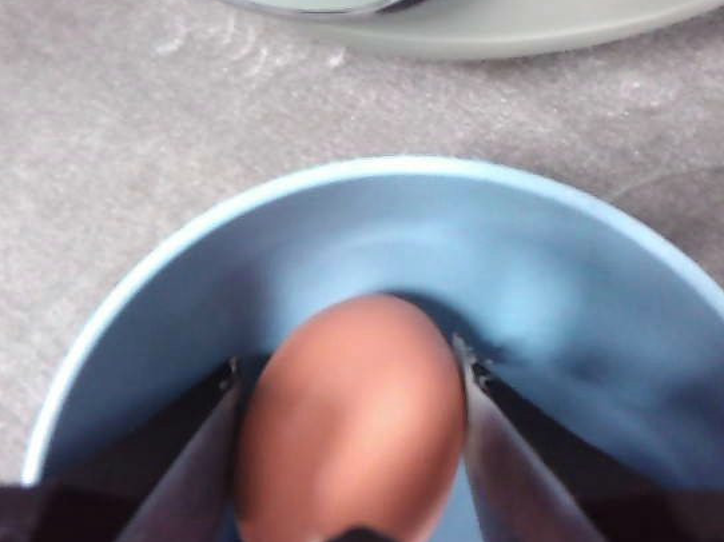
Input: Quick one: depth of the egg? Roughly is fine.
Output: 107 mm.
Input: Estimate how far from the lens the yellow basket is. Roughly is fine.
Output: No yellow basket in this image.
